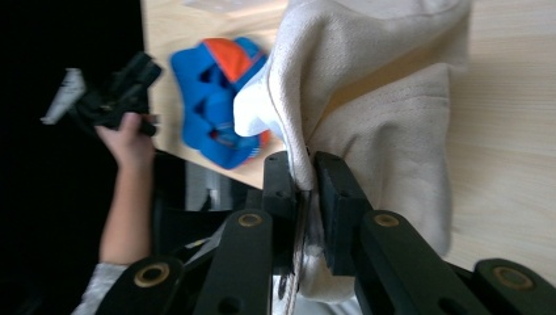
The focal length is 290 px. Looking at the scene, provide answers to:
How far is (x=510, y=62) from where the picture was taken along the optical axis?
0.674 ft

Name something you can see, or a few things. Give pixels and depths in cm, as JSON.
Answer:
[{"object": "white cap", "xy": [386, 118], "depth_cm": 13.6}]

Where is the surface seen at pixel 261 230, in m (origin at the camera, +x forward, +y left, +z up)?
(0.070, 0.004, -0.018)

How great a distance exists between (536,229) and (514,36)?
14.3 centimetres

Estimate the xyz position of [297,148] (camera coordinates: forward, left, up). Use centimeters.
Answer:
(9.5, -0.6, 0.3)

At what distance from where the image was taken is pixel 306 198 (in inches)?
3.77

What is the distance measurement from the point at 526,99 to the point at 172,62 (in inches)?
17.25

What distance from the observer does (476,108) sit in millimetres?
224

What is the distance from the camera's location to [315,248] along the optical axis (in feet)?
0.314

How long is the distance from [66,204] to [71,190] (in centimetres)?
4.7

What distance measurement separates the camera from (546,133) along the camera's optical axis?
0.199 meters

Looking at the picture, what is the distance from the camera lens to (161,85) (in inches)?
22.72

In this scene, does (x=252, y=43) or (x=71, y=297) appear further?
(x=71, y=297)

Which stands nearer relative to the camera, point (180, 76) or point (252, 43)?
point (252, 43)

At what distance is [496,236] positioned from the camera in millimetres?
231

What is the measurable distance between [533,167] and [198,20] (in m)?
0.459

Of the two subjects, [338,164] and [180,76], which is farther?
[180,76]

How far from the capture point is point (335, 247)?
0.082 meters
